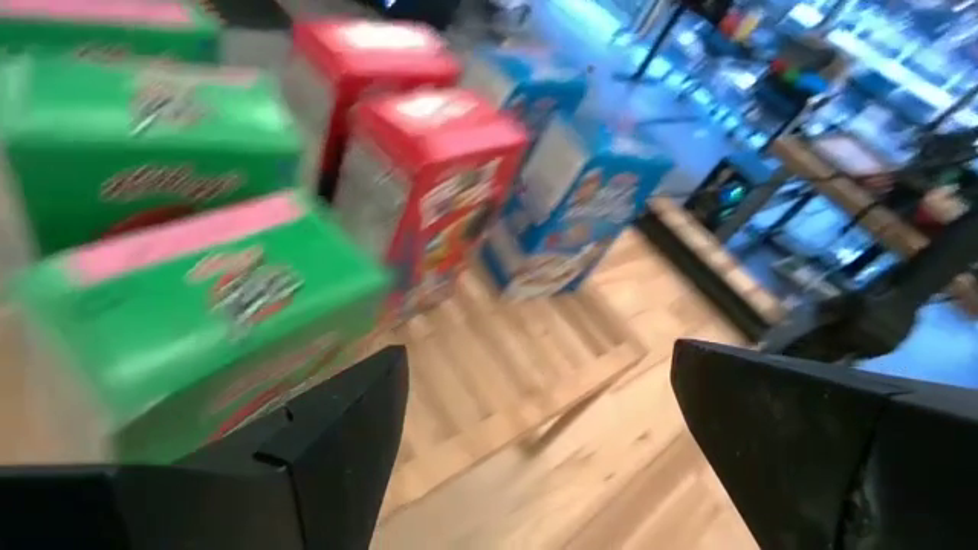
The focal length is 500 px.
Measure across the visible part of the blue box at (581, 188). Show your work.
True size ≈ 12.4 cm
Endpoints: (507, 296), (622, 130)
Size in the image = √((622 − 507)² + (296 − 130)²) = 202 px
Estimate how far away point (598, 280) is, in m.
0.713
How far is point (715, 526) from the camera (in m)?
0.494
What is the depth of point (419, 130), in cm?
19.1
